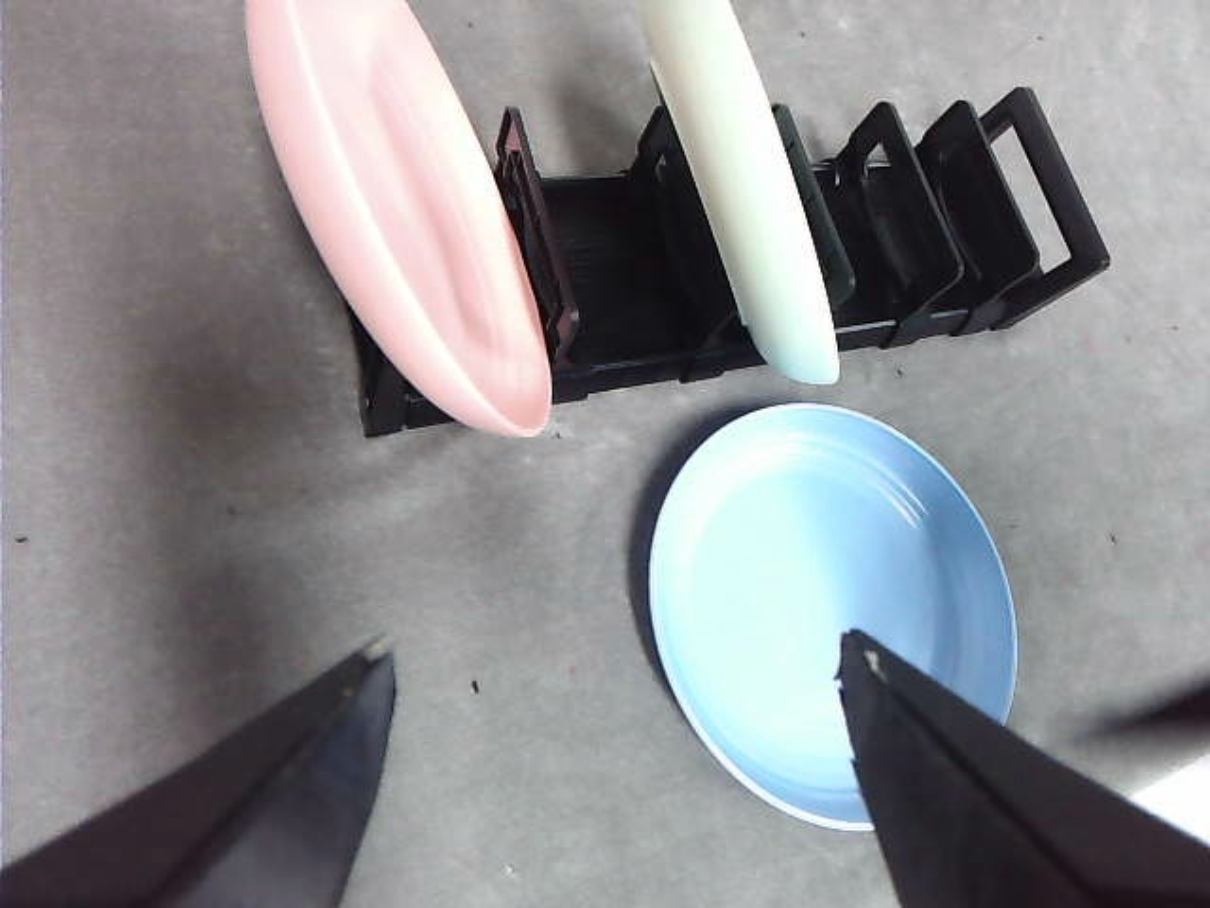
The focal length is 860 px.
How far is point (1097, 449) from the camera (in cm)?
52.7
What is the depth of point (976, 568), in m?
0.45
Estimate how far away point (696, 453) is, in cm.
40.9
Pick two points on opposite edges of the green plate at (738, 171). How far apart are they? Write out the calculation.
Physical size ≈ 3.5 cm
Edge pixels: (703, 204), (791, 173)
Apparent size = sqrt((791 - 703)^2 + (204 - 173)^2) = 93 px
